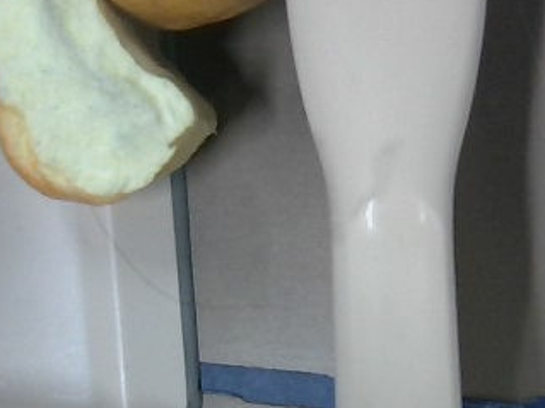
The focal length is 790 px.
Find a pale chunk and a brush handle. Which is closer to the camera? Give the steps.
Pale chunk: at (84, 91), depth ≈ 18.7 cm
Brush handle: at (392, 233), depth ≈ 14.0 cm
Compare the depths: 14.0 < 18.7
Answer: brush handle
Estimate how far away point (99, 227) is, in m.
0.22
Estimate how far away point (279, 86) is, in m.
0.21
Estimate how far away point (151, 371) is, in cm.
22.4
